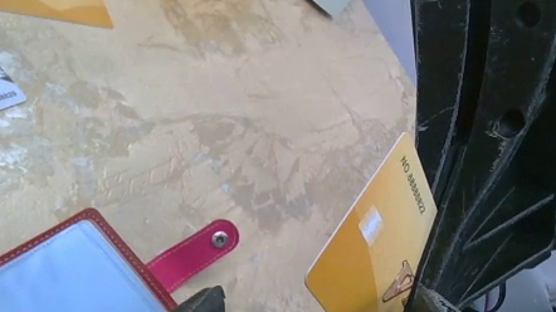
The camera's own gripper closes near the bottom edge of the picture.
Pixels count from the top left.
To center on the gold card seen at (375, 261), the arm must translate right.
To center on the wallet seen at (47, 305), the arm must translate left.
The along-axis distance from the fingertips to the wallet seen at (47, 305) works out to 4 cm.
